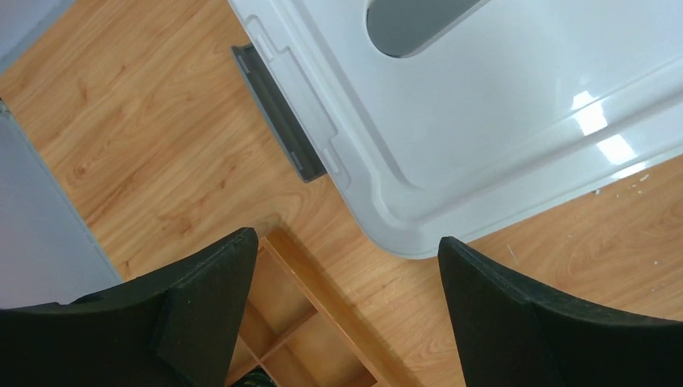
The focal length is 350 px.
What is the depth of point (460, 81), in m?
0.183
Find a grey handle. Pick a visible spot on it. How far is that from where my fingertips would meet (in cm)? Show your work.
Where the fingertips would meet: pixel (345, 240), depth ≈ 14.9 cm
Grey handle: pixel (278, 113), depth ≈ 22.7 cm
Forward = object depth - fingertip depth = 22.7 - 14.9 = 7.8 cm
Right of the fingertips ≈ -4.5 cm
Down from the fingertips ≈ -7.3 cm
Total distance = sqrt(forward^2 + right^2 + down^2) = sqrt(7.8^2 + (-4.5)^2 + (-7.3)^2) = 11.6 cm
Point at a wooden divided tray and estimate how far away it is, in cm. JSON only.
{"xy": [314, 322], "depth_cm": 37.4}
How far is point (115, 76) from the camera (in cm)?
38.8
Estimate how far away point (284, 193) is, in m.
0.369
